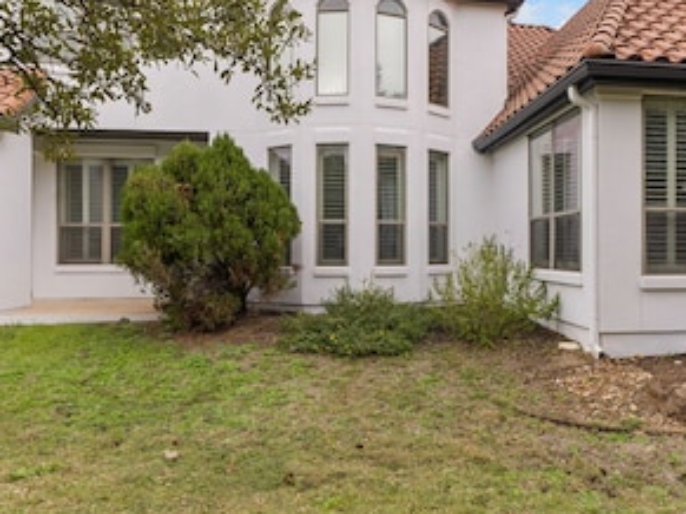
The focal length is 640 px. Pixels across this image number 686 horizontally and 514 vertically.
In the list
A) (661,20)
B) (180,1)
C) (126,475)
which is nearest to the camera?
(180,1)

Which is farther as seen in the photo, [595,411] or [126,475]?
[595,411]

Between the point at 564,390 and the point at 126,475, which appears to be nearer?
the point at 126,475

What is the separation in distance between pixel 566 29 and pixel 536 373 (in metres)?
8.57

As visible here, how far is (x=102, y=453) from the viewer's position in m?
5.51

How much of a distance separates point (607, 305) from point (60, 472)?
19.2 ft

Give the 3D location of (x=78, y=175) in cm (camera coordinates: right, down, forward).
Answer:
(-505, -161, 1314)

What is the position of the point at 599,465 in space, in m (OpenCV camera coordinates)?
(1.97, 1.57, 4.74)

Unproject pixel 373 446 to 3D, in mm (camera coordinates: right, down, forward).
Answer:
(288, 1558, 5365)

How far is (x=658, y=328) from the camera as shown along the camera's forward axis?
7.51 metres

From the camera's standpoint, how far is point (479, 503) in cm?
422

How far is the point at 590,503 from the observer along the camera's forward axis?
4.13 m

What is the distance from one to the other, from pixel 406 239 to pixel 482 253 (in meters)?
2.13

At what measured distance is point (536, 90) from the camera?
9.30m

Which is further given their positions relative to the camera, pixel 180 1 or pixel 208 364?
pixel 208 364

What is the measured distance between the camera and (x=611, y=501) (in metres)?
4.15

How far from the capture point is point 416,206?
35.7 feet

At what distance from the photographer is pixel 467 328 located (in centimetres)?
861

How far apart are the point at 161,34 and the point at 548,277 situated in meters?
6.56

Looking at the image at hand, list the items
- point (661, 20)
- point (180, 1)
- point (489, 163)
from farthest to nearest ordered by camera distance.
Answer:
1. point (489, 163)
2. point (661, 20)
3. point (180, 1)

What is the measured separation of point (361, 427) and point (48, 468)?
2477mm

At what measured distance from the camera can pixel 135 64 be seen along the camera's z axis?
15.0 feet

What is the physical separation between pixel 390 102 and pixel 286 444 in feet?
22.2
